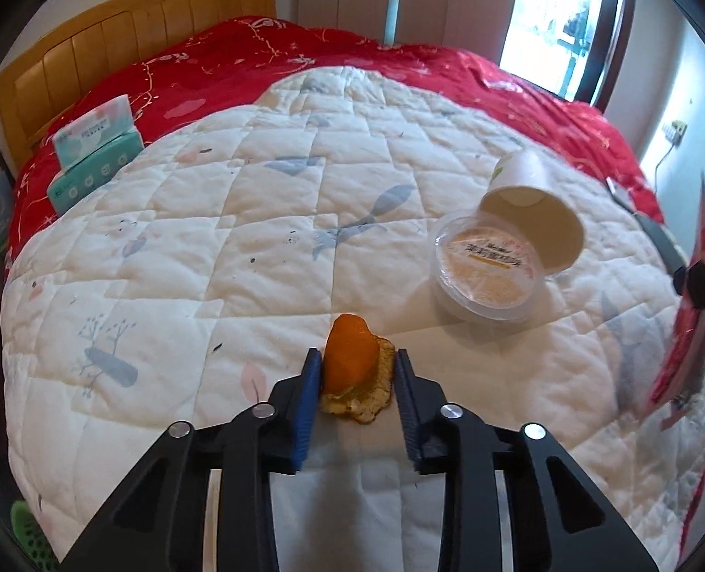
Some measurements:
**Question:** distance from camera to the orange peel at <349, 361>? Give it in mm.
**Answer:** 117 millimetres, roughly.

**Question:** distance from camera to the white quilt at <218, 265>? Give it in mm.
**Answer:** 165 millimetres, roughly.

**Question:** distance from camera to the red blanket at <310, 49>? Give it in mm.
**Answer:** 842 millimetres, roughly.

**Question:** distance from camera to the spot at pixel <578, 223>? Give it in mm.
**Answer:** 123 millimetres, roughly.

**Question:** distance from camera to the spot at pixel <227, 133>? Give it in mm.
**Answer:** 272 millimetres, roughly.

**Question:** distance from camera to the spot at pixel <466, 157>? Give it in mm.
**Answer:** 275 millimetres, roughly.

